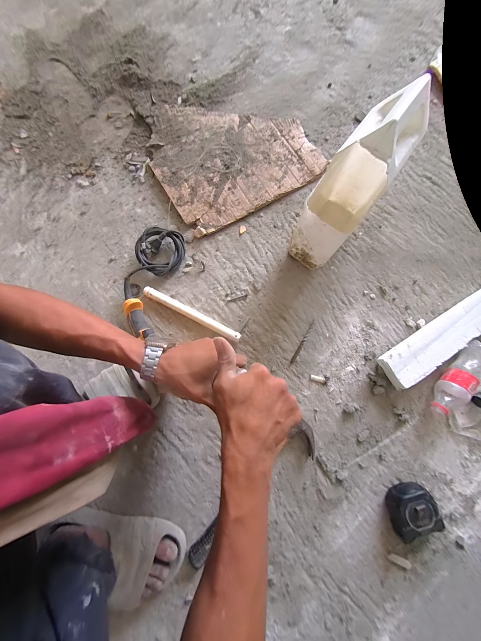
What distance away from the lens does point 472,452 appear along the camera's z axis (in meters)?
0.464

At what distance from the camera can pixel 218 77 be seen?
2.117ft

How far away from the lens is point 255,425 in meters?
0.228

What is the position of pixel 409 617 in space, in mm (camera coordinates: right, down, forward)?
(303, 534, 400)

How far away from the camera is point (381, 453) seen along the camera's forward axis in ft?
1.506

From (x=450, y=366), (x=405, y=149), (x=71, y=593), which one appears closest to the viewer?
(x=71, y=593)

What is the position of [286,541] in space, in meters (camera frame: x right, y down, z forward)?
(0.089, 0.424, 0.427)

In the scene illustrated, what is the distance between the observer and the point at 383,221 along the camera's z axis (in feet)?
1.847

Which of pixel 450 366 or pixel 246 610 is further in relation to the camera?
pixel 450 366

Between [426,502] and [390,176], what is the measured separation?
1.858 ft

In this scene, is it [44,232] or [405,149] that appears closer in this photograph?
[405,149]

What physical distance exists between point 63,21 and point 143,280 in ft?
2.790

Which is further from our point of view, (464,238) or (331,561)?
(464,238)

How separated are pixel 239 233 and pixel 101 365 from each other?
44.2cm

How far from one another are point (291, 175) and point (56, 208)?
58.6cm

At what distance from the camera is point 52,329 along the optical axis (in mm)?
261

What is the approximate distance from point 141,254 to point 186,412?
35.9cm

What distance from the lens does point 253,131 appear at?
599 millimetres

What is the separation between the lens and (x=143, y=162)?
57.0 cm

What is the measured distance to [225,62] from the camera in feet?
2.160

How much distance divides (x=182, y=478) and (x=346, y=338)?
455 millimetres

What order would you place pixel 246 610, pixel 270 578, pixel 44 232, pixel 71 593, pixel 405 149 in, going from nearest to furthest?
pixel 246 610
pixel 71 593
pixel 405 149
pixel 270 578
pixel 44 232

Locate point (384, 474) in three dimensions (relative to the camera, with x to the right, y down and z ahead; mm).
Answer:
(293, 312, 452)
